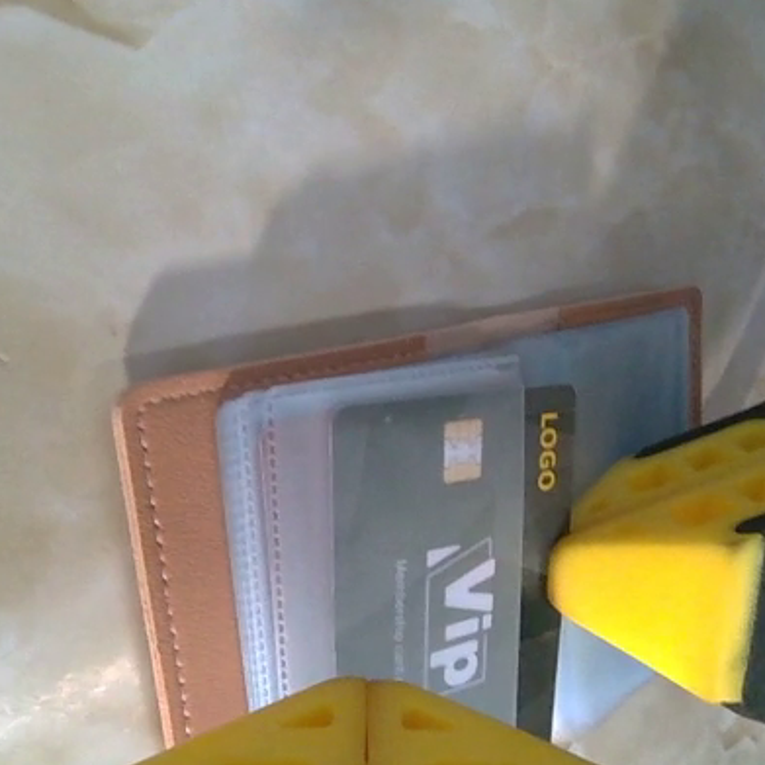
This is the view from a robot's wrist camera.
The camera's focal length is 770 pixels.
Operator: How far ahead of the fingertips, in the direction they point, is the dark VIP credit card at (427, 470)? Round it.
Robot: 5 cm
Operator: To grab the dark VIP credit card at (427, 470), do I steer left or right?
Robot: right
